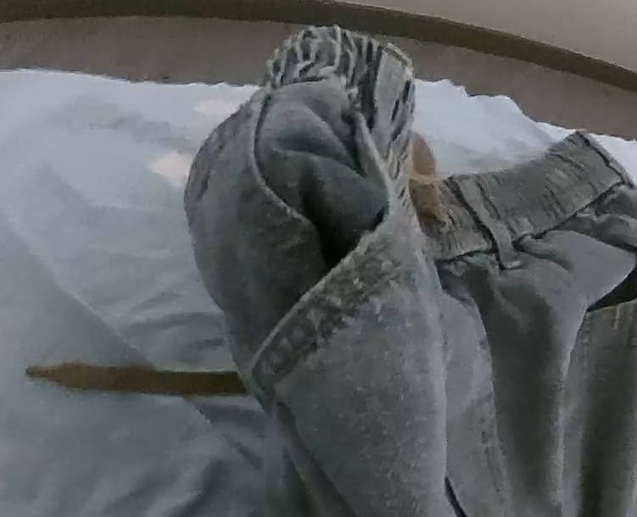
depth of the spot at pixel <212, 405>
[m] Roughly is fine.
0.27
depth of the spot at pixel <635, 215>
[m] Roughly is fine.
0.35
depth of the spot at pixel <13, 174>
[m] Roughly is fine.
0.27
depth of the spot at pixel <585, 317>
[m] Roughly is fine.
0.33
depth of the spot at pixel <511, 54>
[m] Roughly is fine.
1.18
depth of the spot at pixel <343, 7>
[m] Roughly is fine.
0.98
